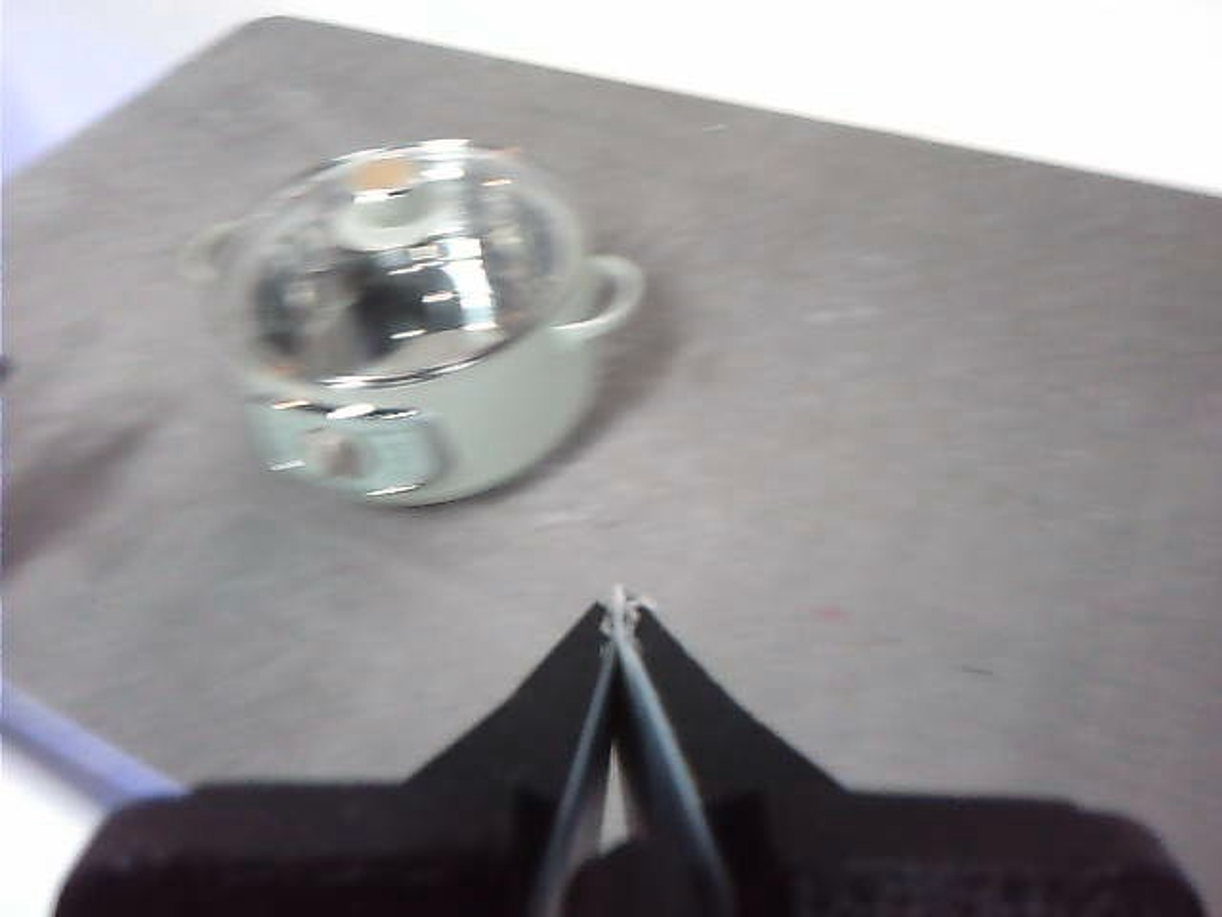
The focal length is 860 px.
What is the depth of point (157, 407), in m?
0.660
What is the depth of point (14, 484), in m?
0.621
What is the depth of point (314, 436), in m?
0.508
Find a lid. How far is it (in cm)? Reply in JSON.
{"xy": [422, 300], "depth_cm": 64.4}
